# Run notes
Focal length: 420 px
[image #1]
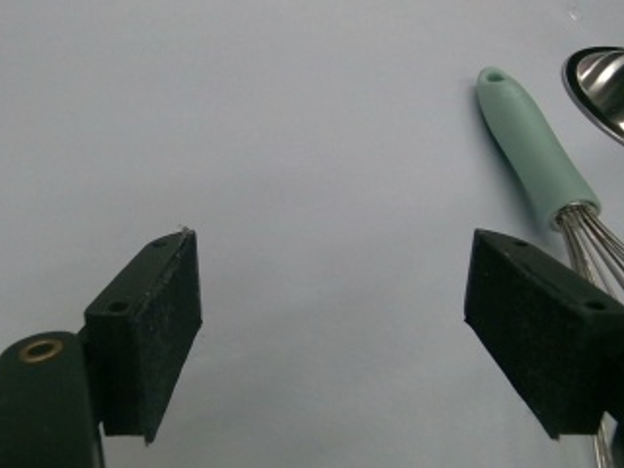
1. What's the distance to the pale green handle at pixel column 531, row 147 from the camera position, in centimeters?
20.5
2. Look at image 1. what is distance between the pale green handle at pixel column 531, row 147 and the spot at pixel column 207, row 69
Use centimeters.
17.3
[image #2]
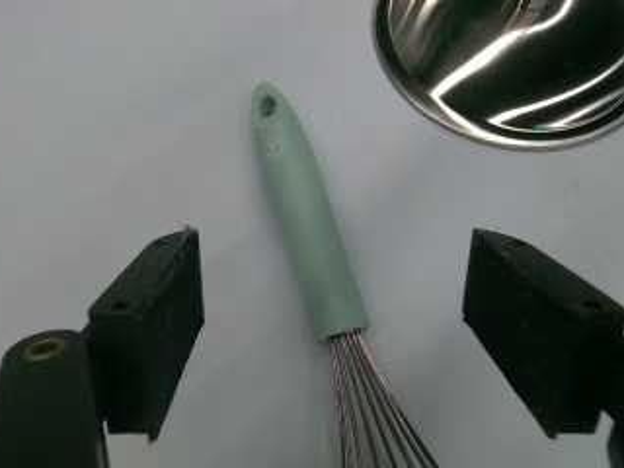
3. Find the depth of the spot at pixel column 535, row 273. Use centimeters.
8.1
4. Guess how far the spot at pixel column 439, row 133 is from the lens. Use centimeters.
20.8
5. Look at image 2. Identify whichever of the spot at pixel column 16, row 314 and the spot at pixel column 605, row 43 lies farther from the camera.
spot at pixel column 605, row 43
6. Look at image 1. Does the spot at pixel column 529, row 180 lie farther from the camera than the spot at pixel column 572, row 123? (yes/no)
No
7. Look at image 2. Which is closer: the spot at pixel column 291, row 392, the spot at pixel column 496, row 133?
spot at pixel column 291, row 392
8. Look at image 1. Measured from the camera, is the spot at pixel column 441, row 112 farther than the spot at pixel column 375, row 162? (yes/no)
Yes
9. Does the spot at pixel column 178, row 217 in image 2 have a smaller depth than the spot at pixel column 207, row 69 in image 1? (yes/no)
Yes
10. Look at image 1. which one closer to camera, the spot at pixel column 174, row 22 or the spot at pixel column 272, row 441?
spot at pixel column 272, row 441
